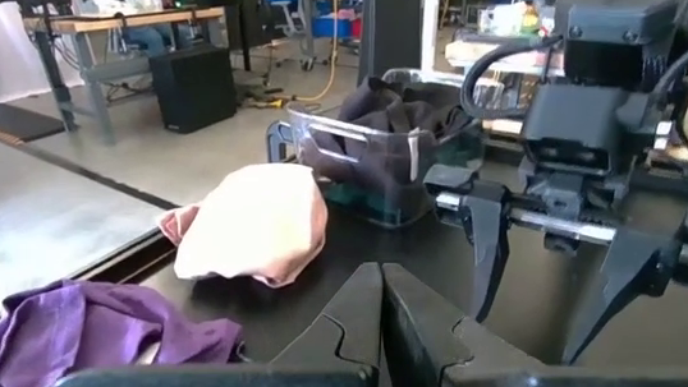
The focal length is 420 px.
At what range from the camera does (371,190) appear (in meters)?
0.415

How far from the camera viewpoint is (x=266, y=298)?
1.112ft

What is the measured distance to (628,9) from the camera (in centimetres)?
20.7

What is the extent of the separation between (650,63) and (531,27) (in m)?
1.794

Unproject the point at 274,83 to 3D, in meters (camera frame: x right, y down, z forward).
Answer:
(-0.768, -1.207, 4.627)

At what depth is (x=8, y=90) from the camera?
3.758 metres

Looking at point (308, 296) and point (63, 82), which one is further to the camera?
point (63, 82)

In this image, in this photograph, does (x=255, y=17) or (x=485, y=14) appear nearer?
(x=485, y=14)

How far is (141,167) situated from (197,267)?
2.791 metres

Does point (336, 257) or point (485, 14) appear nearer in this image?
point (336, 257)

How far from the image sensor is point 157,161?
2.936 metres

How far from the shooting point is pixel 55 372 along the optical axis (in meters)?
0.229

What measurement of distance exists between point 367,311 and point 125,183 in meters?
2.889

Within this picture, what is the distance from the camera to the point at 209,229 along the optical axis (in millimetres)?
363

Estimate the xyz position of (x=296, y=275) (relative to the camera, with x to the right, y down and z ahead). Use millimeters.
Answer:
(-41, 71, 356)

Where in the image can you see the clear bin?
(380, 144)

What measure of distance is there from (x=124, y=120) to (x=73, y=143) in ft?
1.834

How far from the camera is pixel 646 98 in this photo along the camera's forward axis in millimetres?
211

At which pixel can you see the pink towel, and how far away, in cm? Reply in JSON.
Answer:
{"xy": [253, 221], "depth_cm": 35.7}
